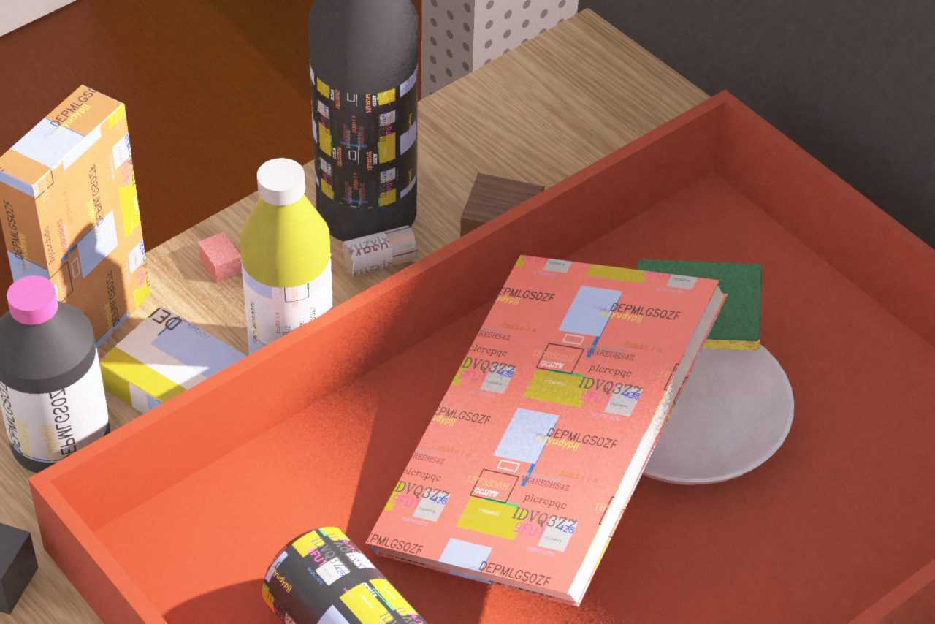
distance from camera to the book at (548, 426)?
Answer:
4.2 ft
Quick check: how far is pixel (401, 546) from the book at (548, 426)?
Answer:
0.4 ft
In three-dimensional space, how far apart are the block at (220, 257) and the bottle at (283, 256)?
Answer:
0.6 ft
